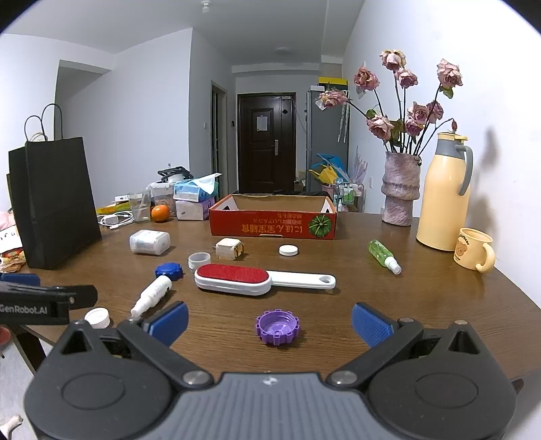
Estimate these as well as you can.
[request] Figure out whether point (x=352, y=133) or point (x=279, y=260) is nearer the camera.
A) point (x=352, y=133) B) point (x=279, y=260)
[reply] B) point (x=279, y=260)
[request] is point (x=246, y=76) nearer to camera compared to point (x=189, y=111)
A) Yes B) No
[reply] B) No
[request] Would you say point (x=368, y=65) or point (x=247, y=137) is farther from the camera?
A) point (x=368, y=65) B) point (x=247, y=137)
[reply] B) point (x=247, y=137)
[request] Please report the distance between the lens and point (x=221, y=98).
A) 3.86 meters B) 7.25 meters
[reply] A) 3.86 meters
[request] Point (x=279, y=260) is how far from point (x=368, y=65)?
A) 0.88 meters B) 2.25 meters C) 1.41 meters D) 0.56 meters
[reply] B) 2.25 meters
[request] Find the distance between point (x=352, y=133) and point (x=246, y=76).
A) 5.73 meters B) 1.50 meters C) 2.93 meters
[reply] C) 2.93 meters
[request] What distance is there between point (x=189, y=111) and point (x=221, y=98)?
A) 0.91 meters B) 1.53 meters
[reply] B) 1.53 meters
